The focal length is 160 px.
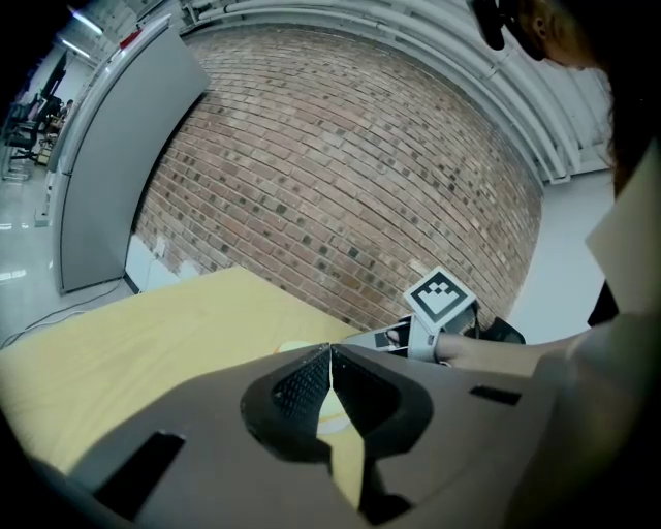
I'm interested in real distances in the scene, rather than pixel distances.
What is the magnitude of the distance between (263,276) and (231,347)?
1.789ft

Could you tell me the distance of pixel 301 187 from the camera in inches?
26.66

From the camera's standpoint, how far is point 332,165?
66.7 cm

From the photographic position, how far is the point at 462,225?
0.714 m

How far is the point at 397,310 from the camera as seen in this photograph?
763mm

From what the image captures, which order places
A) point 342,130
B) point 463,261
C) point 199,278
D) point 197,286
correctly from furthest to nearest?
point 463,261 > point 342,130 > point 199,278 > point 197,286

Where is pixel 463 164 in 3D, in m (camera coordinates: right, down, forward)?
(0.789, -0.603, 0.670)

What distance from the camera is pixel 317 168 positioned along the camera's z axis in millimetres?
668

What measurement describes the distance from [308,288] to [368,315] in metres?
0.332

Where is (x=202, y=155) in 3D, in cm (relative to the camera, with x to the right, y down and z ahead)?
(-74.3, -63.7, 63.7)

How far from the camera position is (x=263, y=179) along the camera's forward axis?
2.193ft

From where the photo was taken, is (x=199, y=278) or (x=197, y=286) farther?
(x=199, y=278)

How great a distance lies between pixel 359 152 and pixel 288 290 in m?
0.765

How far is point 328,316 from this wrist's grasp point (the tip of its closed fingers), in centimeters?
46.4

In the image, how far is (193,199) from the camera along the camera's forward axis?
2.191 ft

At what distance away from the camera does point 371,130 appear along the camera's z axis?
646 mm

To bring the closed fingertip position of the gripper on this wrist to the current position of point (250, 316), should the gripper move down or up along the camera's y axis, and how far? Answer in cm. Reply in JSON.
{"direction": "down", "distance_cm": 6.1}

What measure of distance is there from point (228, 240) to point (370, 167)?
2.577ft

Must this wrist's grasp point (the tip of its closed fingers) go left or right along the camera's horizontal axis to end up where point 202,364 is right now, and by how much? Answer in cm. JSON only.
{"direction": "left", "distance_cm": 18.2}

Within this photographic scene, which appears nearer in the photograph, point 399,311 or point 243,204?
point 243,204

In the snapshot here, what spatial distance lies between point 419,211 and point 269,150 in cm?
81.9

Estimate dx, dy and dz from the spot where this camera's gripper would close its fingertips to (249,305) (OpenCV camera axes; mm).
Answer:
(-209, 45, 241)

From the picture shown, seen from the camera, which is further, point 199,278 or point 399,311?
point 399,311

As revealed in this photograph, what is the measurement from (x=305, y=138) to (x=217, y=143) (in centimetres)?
52.2

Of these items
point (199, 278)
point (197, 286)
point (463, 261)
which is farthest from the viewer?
point (463, 261)

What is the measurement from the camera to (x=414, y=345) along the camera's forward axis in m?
0.164

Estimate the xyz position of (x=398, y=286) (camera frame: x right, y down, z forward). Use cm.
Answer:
(33.6, 10.8, 74.6)
